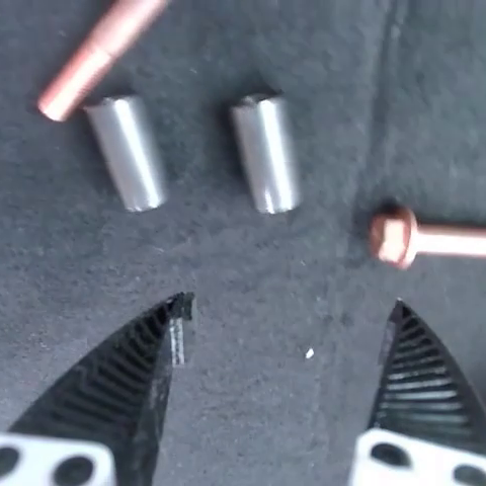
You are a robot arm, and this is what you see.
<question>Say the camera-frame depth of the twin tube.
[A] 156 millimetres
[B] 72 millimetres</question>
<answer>[A] 156 millimetres</answer>
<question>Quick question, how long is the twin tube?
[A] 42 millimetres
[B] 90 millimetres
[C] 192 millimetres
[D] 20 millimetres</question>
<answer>[A] 42 millimetres</answer>
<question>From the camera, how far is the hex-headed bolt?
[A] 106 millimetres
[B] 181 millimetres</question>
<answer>[B] 181 millimetres</answer>
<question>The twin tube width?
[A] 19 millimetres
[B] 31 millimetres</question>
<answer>[A] 19 millimetres</answer>
